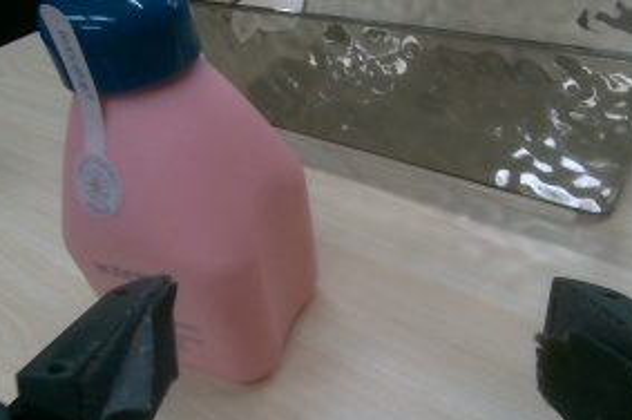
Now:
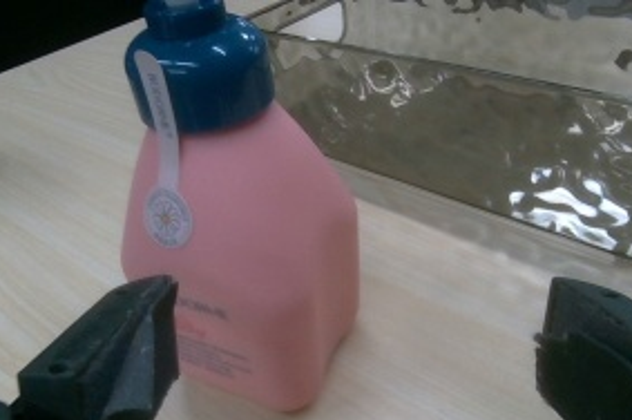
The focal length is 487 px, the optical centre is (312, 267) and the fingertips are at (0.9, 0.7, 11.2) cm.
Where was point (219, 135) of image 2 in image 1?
[143, 94]
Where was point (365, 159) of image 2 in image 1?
[327, 131]
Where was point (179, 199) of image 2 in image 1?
[107, 165]
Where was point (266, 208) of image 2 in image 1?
[199, 170]
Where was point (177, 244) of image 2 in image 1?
[110, 212]
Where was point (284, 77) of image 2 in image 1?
[241, 52]
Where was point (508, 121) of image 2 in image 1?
[463, 81]
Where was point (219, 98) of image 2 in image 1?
[139, 54]
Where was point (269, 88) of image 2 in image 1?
[194, 43]
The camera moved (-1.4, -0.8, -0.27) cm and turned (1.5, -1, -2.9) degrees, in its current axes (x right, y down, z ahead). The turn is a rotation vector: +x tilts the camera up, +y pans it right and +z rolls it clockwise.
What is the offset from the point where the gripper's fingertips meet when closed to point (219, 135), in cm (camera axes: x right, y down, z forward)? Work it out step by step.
Same point in image 1: (143, 94)
Lens distortion: small
Corrected for the turn = (143, 94) rotated by (-1.5, 1, 2.9) degrees = (162, 101)
Parallax in x = 162 - 219 = -57 px
Pixels from centre = 162 - 312 = -150 px
Depth = (focal length * move right - pixels from centre * move ahead) / parallax = (487 * (-1.4) - (-150) * (-0.27)) / (-57) = (-681.8 - 40.5) / (-57) = -722.3 / (-57) = 12.7 cm
Right of the camera = (x - centre x) * depth / focal length = (219 - 312) * 12.7 / 487 = -2.4 cm
Down from the camera = (y - centre y) * depth / focal length = (135 - 267) * 12.7 / 487 = -3.4 cm
From the fingertips = (right, down, depth) - fingertips = (-2.4, -3.4, 12.7) - (0.9, 0.7, 11.2) = (-3.3, -4.1, 1.5) cm
Is that point where the fingertips would close? no
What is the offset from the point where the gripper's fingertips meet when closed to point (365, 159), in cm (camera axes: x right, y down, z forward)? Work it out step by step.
Same point in image 1: (327, 131)
Lens distortion: small
Corrected for the turn = (327, 131) rotated by (-1.5, 1, 2.9) degrees = (342, 146)
Parallax in x = 342 - 365 = -23 px
Pixels from centre = 342 - 312 = 30 px
Depth = (focal length * move right - pixels from centre * move ahead) / parallax = (487 * (-1.4) - 30 * (-0.27)) / (-23) = (-681.8 - (-8.1)) / (-23) = -673.7 / (-23) = 29.3 cm
Right of the camera = (x - centre x) * depth / focal length = (365 - 312) * 29.3 / 487 = 3.2 cm
Down from the camera = (y - centre y) * depth / focal length = (159 - 267) * 29.3 / 487 = -6.5 cm
From the fingertips = (right, down, depth) - fingertips = (3.2, -6.5, 29.3) - (0.9, 0.7, 11.2) = (2.3, -7.2, 18.1) cm
Is that point where the fingertips would close? no
